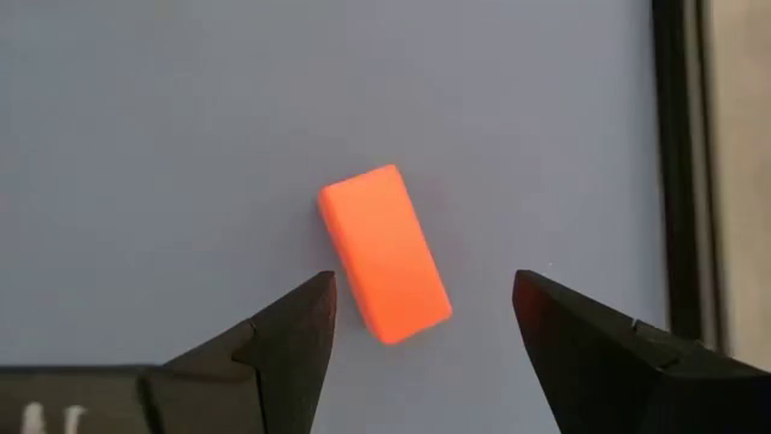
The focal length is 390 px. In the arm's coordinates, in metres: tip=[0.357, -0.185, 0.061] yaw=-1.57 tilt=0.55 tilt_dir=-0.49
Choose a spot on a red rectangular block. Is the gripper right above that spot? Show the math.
Red rectangular block: pixel (386, 254)
Spot straight below the gripper: (388, 282)
Error right in the image ≈ -0.001 m
Error up in the image ≈ 0.010 m
Image right, in the arm's axes = (cos(yaw), sin(yaw)) = (cos(-1.57), sin(-1.57)) = (0.001, -1.000)
Image up, in the arm's axes = (-sin(yaw), cos(yaw)) = (1.000, 0.001)
Move = error right * image right + error up * image up = -0.001 * (0.001, -1.000) + 0.010 * (1.000, 0.001) = (0.010, 0.001) m
New position = tip + move = (0.357, -0.185) + (0.010, 0.001) = (0.367, -0.184) m
Length of the move = sqrt(0.010^2 + 0.001^2) = 0.010 m
Lined up (within 0.02 m)? 0.010 < 0.02, so yes
